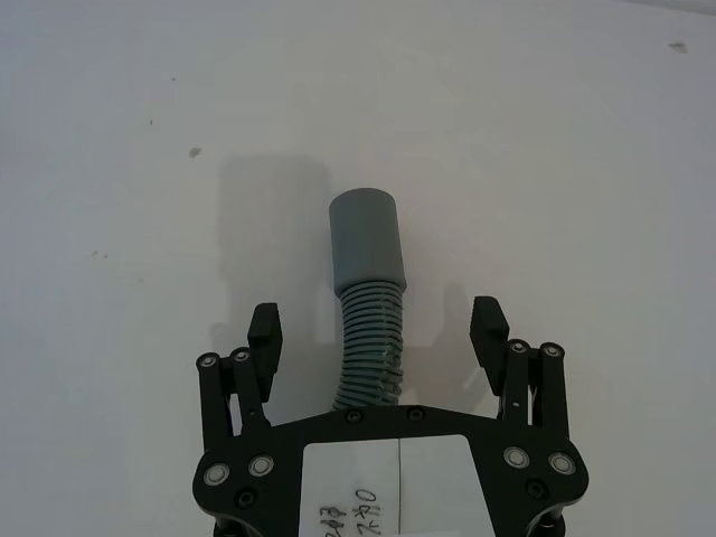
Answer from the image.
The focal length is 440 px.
Need depth of the surface at x=402, y=467 from the camera. I need it in mm.
106mm

The surface at x=621, y=169 or the surface at x=338, y=512: which one is nearer the camera?
the surface at x=338, y=512

For the surface at x=621, y=505 and the surface at x=367, y=72, whose distance to the camera is larger?
the surface at x=367, y=72

From where this photo was taken, how far away is the surface at x=49, y=389? I need it in mm.
180mm

How far back from the lens is the surface at x=192, y=129? I need it in mm.
219mm

